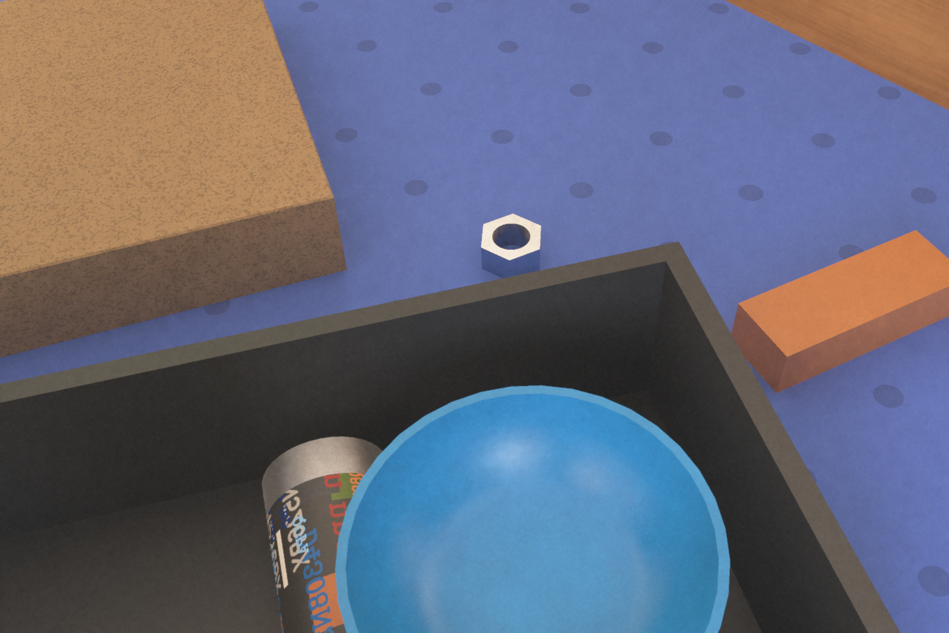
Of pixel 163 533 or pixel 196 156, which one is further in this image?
pixel 196 156

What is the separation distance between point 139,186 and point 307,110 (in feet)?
0.425

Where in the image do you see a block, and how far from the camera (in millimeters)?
[843, 310], 410 millimeters

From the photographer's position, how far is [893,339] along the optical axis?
1.403ft

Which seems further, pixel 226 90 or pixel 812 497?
pixel 226 90

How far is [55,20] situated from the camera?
531 mm

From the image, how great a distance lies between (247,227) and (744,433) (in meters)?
0.221

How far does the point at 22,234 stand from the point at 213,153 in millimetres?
86

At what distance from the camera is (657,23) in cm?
59.0

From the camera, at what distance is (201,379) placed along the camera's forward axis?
0.343 m

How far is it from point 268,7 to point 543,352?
34.1 centimetres

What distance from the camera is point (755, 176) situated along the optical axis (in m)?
0.500

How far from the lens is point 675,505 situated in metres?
0.312

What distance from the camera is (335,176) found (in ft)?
1.675

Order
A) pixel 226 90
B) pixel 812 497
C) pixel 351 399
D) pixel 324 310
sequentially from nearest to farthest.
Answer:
pixel 812 497
pixel 351 399
pixel 324 310
pixel 226 90

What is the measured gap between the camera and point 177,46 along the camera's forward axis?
0.512m

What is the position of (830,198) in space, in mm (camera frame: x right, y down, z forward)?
(167, -56, 488)

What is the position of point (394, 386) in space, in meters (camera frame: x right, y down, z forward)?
(-0.028, 0.025, 0.371)
